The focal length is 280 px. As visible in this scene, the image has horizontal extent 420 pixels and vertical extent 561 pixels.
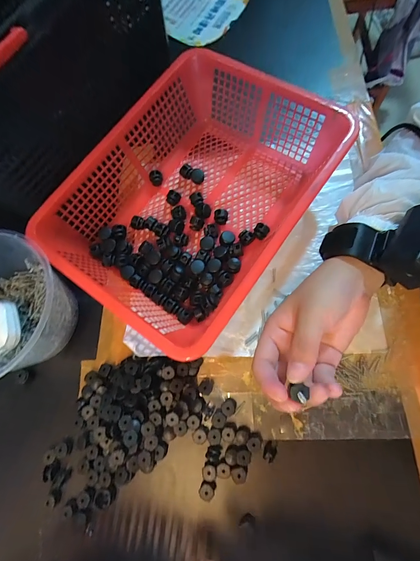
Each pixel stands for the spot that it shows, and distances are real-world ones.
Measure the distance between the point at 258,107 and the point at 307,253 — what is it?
18.3 cm

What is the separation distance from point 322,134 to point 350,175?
0.067m

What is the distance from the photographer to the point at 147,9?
332 mm

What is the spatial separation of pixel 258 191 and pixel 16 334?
31.7cm

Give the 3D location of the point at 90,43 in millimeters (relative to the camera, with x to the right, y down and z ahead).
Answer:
(-165, -327, 388)

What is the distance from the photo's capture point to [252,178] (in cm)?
35.9

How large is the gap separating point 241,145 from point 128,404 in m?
0.337

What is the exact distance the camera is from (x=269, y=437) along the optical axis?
0.275 metres

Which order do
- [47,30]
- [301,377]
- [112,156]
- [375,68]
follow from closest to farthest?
[301,377] < [112,156] < [47,30] < [375,68]

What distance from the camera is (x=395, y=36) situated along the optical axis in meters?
0.954

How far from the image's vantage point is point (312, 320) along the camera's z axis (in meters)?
0.220

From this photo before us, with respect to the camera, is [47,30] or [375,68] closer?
[47,30]

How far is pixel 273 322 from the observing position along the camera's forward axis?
0.243 m

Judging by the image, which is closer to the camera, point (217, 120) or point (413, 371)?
point (413, 371)

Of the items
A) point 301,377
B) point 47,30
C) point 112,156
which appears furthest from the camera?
point 47,30

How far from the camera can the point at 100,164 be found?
1.012 feet

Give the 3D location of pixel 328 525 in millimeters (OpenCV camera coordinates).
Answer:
(108, 222, 254)

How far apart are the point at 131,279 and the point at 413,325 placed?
12.04 inches

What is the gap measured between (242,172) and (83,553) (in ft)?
1.453

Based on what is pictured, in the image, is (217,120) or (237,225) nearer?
(237,225)

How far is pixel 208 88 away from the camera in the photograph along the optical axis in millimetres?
358

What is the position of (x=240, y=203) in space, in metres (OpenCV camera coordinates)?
(0.038, -0.096, 0.349)

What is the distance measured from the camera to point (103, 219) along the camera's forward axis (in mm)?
344
